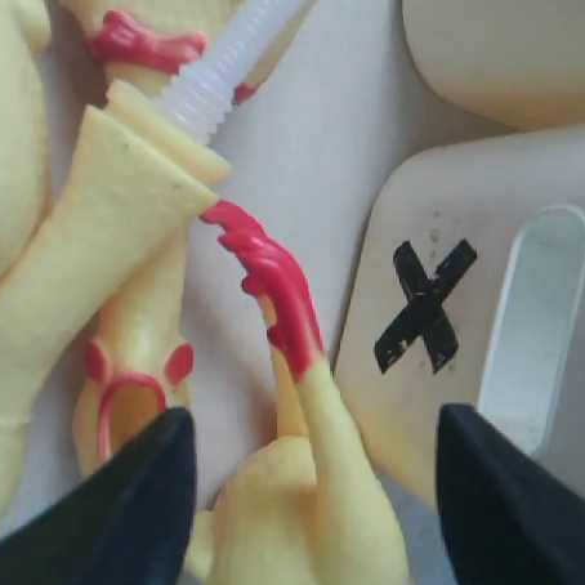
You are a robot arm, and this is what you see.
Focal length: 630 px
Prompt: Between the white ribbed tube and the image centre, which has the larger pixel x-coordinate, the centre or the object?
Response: The centre.

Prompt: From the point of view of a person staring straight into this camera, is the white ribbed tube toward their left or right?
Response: Right.

